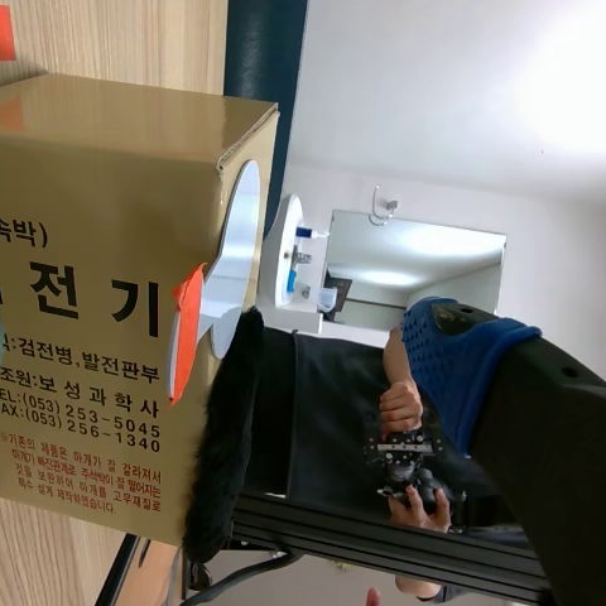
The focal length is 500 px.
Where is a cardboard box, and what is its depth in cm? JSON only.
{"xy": [73, 195], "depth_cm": 14.5}
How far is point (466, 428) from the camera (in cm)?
9.5
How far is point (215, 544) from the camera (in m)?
0.21
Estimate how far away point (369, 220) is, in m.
2.62
